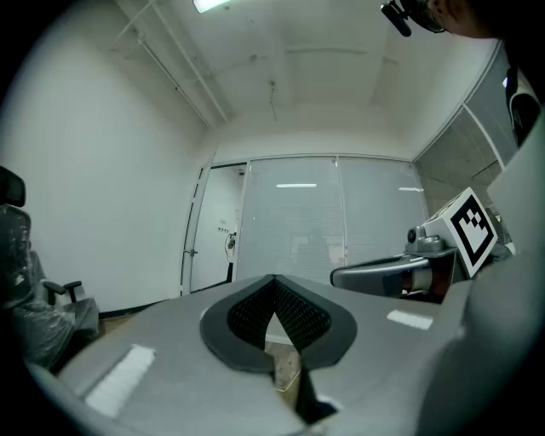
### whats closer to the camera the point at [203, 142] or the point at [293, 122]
the point at [293, 122]

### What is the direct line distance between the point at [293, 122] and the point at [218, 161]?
~1.3 m

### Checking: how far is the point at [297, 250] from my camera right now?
~1.3 m

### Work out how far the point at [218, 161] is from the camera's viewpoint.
~1.8 m

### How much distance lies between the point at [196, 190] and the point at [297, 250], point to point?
~1.7 m

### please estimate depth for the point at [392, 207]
~1.1 m

